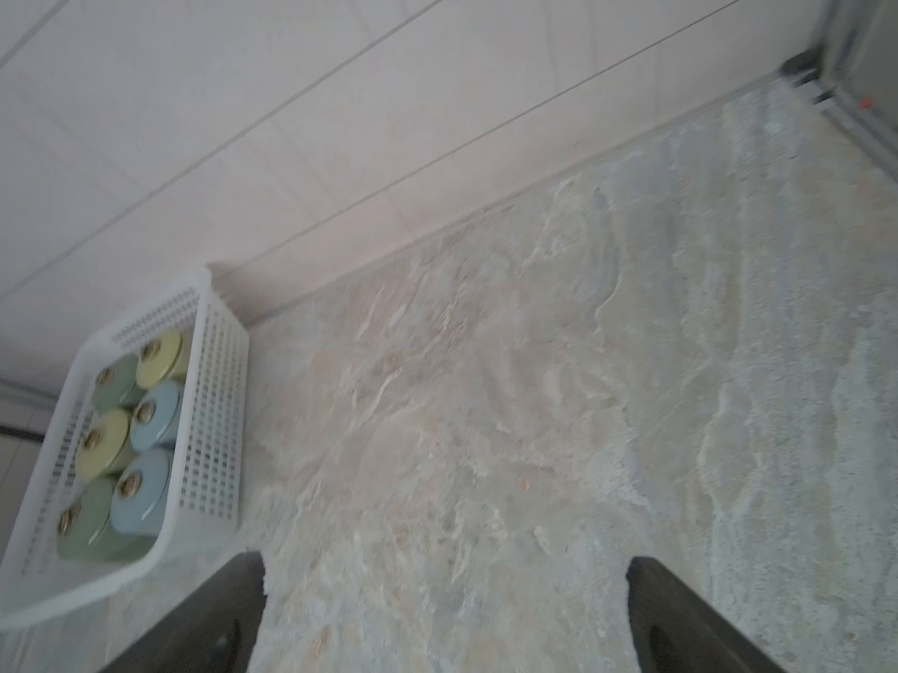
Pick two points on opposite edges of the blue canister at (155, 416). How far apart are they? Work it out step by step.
True size ≈ 7.5 cm
Edge pixels: (150, 448), (162, 381)
Apparent size = √((162 - 150)² + (448 - 381)²) = 68 px
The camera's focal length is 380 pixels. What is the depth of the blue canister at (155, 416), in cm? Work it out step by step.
Distance from the camera = focal length × true size / apparent size = 380 × 7.5 / 68 = 41.9 cm
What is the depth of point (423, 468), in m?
0.373
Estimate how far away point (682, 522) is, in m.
0.270
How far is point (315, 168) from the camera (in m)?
0.436
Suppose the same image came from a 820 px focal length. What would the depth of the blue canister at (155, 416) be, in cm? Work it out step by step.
Distance from the camera = focal length × true size / apparent size = 820 × 7.5 / 68 = 90.4 cm
